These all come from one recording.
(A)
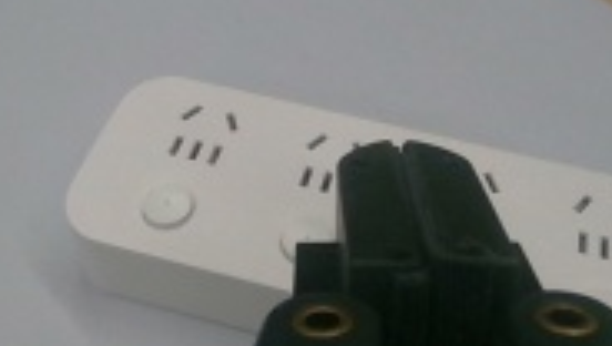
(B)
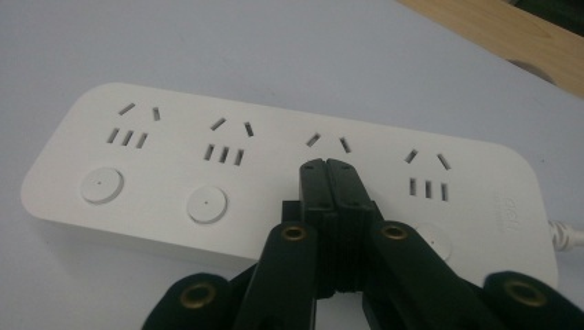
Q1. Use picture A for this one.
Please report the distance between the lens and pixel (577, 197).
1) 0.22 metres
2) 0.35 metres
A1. 1) 0.22 metres

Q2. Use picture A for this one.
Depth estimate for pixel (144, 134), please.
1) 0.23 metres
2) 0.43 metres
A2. 1) 0.23 metres

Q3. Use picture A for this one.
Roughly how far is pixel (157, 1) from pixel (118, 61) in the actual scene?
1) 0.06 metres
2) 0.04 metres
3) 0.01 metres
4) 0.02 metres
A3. 2) 0.04 metres

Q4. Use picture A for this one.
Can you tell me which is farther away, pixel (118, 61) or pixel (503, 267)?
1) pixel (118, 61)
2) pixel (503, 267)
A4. 1) pixel (118, 61)

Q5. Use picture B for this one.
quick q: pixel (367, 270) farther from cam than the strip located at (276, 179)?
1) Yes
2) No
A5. 2) No

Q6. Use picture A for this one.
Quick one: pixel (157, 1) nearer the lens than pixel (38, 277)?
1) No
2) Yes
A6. 1) No

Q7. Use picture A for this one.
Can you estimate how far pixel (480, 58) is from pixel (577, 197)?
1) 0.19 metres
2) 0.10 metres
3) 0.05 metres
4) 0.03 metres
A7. 2) 0.10 metres

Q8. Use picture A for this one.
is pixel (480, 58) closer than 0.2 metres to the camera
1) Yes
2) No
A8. 2) No

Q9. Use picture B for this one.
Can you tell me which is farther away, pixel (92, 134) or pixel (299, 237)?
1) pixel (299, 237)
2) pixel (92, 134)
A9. 2) pixel (92, 134)

